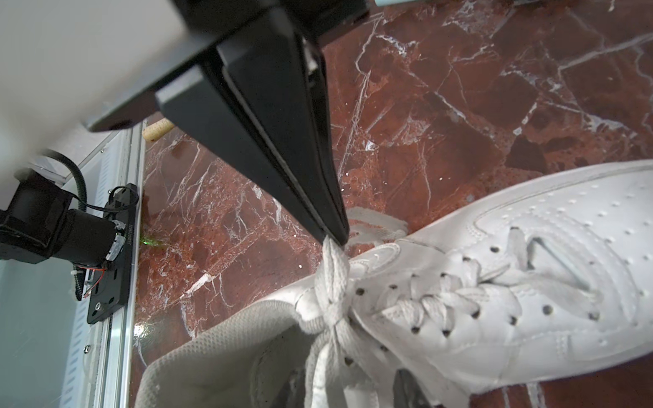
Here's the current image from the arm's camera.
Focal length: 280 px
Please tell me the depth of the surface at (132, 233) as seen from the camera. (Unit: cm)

It's roughly 43.8 centimetres from the lens.

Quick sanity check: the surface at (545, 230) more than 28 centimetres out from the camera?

No

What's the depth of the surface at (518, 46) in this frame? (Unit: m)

The surface at (518, 46) sits about 0.230 metres away.

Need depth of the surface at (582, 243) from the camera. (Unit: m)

Its depth is about 0.107 metres.

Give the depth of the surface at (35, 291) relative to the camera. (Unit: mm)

I'd estimate 535 millimetres.

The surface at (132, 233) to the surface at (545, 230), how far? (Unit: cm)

roughly 50.0 centimetres

